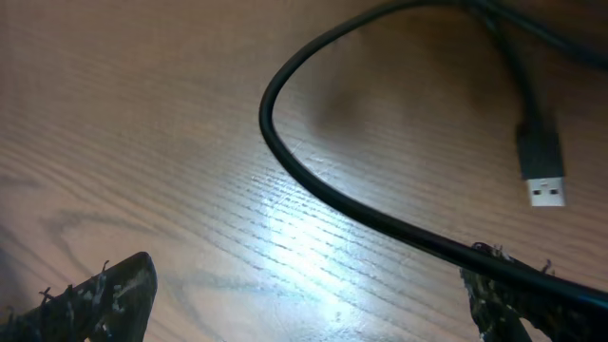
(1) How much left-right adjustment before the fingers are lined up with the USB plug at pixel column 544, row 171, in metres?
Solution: 0.113 metres right
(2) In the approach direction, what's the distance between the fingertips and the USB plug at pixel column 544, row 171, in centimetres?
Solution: 5.8 centimetres
